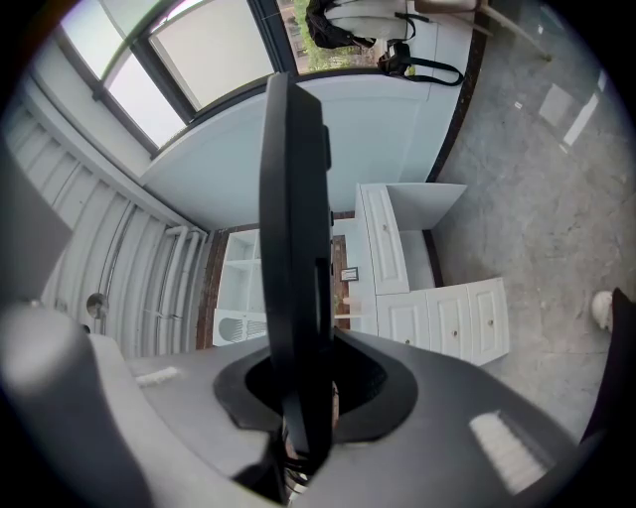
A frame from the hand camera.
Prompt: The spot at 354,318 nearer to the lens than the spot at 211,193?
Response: yes

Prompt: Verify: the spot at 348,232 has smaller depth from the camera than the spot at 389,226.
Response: no

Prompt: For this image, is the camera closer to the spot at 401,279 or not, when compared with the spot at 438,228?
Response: yes

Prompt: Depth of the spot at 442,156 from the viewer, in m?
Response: 0.787 metres

